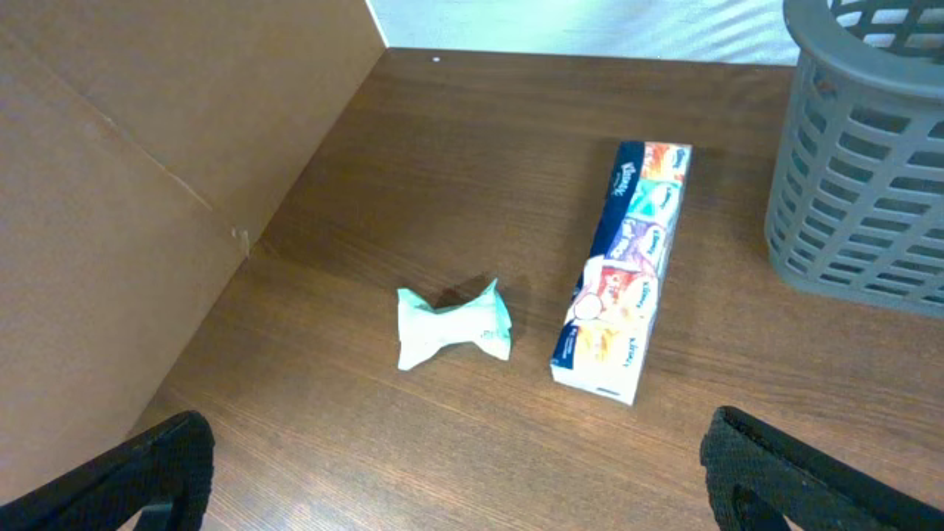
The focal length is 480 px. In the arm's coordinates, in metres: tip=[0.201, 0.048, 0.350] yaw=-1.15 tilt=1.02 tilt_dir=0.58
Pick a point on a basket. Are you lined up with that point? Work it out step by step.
Basket: pixel (853, 227)
Going straight down, the gripper lands at: (580, 526)
Error right in the picture ≈ 0.210 m
Error up in the picture ≈ 0.171 m
Picture right, in the arm's axes = (cos(yaw), sin(yaw)) = (cos(-1.15), sin(-1.15)) = (0.408, -0.913)
Picture up, in the arm's axes = (-sin(yaw), cos(yaw)) = (0.913, 0.408)
Move = error right · picture right + error up · picture up = 0.210 · (0.408, -0.913) + 0.171 · (0.913, 0.408) = (0.242, -0.122) m
New position = tip + move = (0.201, 0.048) + (0.242, -0.122) = (0.443, -0.074) m
Distance to move = √(0.242² + (-0.122)²) = 0.271 m
Lined up (within 0.02 m)? 0.271 ≥ 0.02, so no
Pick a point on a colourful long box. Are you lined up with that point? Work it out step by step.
Colourful long box: pixel (598, 359)
Going straight down, the gripper lands at: (580, 526)
Error right in the picture ≈ 0.031 m
Error up in the picture ≈ 0.123 m
Picture right, in the arm's axes = (cos(yaw), sin(yaw)) = (cos(-1.15), sin(-1.15)) = (0.408, -0.913)
Picture up, in the arm's axes = (-sin(yaw), cos(yaw)) = (0.913, 0.408)
Move = error right · picture right + error up · picture up = 0.031 · (0.408, -0.913) + 0.123 · (0.913, 0.408) = (0.125, 0.022) m
New position = tip + move = (0.201, 0.048) + (0.125, 0.022) = (0.326, 0.070) m
Distance to move = √(0.125² + 0.022²) = 0.127 m
Lined up (within 0.02 m)? 0.127 ≥ 0.02, so no
